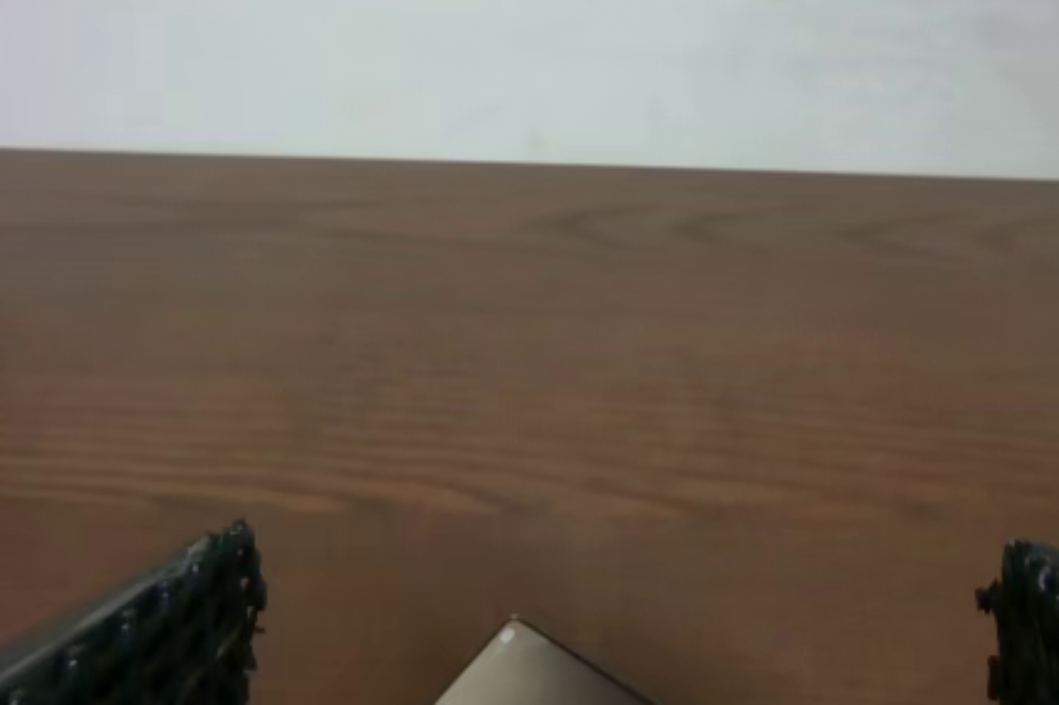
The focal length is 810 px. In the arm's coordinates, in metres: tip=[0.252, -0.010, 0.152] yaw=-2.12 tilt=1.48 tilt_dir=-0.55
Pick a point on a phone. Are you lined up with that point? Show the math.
Phone: pixel (530, 696)
Where the gripper would land if lowered straight down: below the picture
Gap right in the picture ~ -0.028 m
Gap up in the picture ~ 0.082 m
Picture right, in the arm's axes = (cos(yaw), sin(yaw)) = (cos(-2.12), sin(-2.12)) = (-0.522, -0.853)
Picture up, in the arm's axes = (-sin(yaw), cos(yaw)) = (0.853, -0.522)
Move = gap right * picture right + gap up * picture up = -0.028 * (-0.522, -0.853) + 0.082 * (0.853, -0.522) = (0.085, -0.019) m
Goal = tip + move = (0.252, -0.010) + (0.085, -0.019) = (0.337, -0.029) m
Distance to move = sqrt(0.085**2 + (-0.019)**2) = 0.087 m
Lined up (within 0.02 m)? 0.087 >= 0.02, so no
